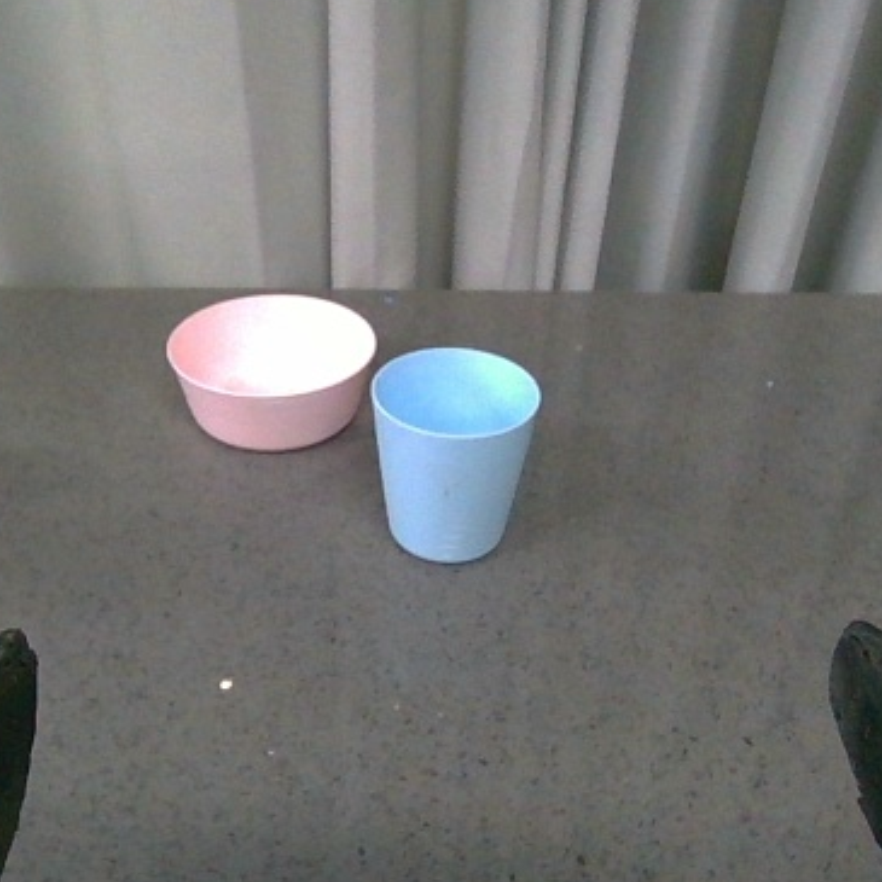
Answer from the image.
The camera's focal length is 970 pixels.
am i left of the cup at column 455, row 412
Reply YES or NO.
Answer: YES.
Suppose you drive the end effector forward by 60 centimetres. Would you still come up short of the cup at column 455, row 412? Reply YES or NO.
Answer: NO.
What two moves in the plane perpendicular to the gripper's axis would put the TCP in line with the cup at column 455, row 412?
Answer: 4.3 centimetres right / 16.4 centimetres down.
